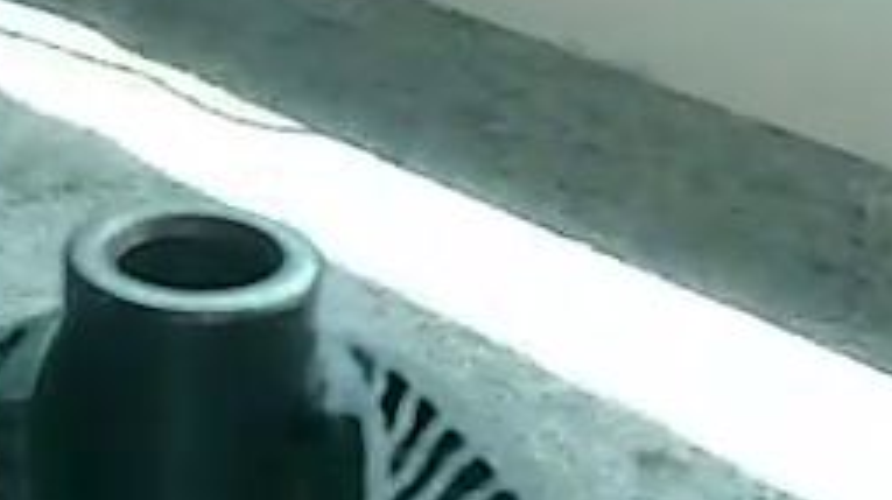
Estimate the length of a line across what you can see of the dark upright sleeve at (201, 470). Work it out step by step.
Real size ≈ 2.1 cm
Edge pixels: (30, 437), (315, 493)
Apparent size = sqrt((315 - 30)^2 + (493 - 437)^2) = 290 px
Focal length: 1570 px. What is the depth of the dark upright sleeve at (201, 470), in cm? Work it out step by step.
Depth = focal length * real size / apparent size = 1570 * 2.1 / 290 = 11.4 cm
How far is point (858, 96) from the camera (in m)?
0.48
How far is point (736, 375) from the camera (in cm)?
37.9
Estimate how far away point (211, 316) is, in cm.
11.0
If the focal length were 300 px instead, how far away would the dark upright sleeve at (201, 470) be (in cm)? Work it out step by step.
Depth = focal length * real size / apparent size = 300 * 2.1 / 290 = 2.2 cm
